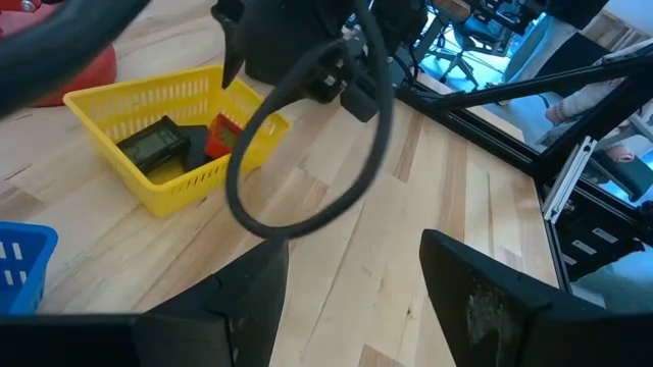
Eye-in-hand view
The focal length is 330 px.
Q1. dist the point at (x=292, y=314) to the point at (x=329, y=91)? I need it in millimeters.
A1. Looks like 181 mm.

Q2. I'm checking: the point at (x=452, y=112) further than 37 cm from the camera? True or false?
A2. true

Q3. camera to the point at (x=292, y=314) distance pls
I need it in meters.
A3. Maybe 0.264 m.

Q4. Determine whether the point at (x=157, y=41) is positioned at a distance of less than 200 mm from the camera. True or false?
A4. false

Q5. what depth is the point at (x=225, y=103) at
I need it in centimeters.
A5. The depth is 35.4 cm.

